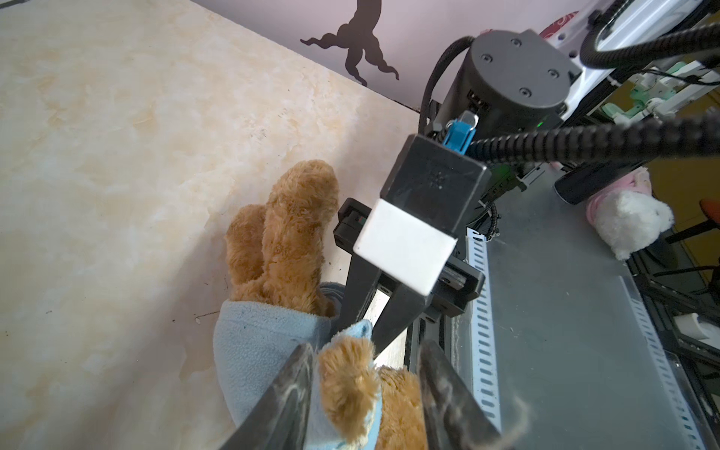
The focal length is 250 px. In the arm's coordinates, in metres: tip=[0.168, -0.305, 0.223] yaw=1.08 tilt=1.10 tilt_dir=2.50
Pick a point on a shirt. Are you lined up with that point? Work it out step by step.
Shirt: at (253, 342)
Spot straight below the gripper: (303, 389)
Offset right in the picture: about -0.047 m
Offset up in the picture: about 0.017 m
Picture right, in the arm's axes = (cos(yaw), sin(yaw)) = (cos(1.08), sin(1.08)) = (0.471, 0.882)
Picture up, in the arm's axes = (-sin(yaw), cos(yaw)) = (-0.882, 0.471)
Move = offset right * picture right + offset up * picture up = -0.047 * (0.471, 0.882) + 0.017 * (-0.882, 0.471) = (-0.037, -0.033) m
Goal = tip + move = (0.168, -0.305) + (-0.037, -0.033) = (0.131, -0.338) m
Length of the move = sqrt((-0.037)^2 + (-0.033)^2) = 0.050 m
Lined up (within 0.02 m)? 0.050 >= 0.02, so no
